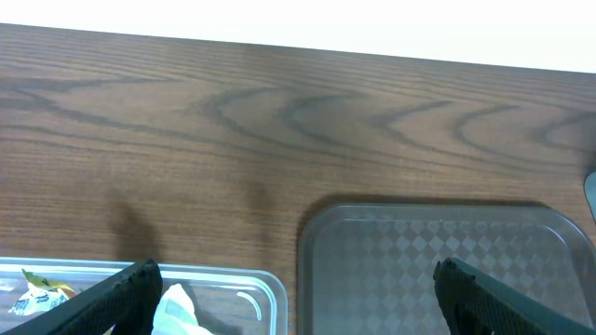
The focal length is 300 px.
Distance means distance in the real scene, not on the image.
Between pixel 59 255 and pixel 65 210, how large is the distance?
0.042m

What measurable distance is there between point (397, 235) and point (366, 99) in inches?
6.47

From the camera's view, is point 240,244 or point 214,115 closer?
point 240,244

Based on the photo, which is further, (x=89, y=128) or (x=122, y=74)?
(x=122, y=74)

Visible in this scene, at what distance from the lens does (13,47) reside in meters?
0.353

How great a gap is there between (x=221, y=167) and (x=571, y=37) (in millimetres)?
439

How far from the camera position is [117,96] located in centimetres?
33.9

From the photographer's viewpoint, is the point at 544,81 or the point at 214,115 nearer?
the point at 214,115

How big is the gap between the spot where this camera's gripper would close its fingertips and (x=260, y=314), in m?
0.201

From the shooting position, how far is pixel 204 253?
0.285 meters

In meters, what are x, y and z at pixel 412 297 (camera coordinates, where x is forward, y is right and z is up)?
(0.285, 0.105, -0.123)

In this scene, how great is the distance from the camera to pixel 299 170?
32.4 cm

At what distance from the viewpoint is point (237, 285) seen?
0.903 feet

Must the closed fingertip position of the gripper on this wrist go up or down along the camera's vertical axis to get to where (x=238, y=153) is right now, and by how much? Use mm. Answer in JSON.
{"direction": "up", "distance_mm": 50}

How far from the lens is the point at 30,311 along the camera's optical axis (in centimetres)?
24.7

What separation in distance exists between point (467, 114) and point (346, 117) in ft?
0.497

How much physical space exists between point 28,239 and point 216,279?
0.584 ft

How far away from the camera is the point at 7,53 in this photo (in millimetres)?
349

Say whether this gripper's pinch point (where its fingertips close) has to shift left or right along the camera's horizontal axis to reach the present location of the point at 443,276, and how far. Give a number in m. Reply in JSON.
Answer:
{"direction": "right", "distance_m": 0.045}

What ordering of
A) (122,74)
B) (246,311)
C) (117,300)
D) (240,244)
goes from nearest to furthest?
(117,300), (246,311), (240,244), (122,74)

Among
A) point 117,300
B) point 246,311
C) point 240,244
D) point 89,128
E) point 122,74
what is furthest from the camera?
point 122,74

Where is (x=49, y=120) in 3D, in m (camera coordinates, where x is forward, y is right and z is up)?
(0.322, -0.270, 0.051)

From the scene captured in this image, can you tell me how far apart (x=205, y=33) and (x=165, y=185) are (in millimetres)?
198

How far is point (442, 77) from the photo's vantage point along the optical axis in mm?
388

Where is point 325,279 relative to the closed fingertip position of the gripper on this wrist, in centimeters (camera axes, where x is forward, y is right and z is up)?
(18.8, 2.4, -7.1)

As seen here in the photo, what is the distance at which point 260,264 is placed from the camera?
28.5cm

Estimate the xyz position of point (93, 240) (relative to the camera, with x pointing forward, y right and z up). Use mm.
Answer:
(281, -194, -68)
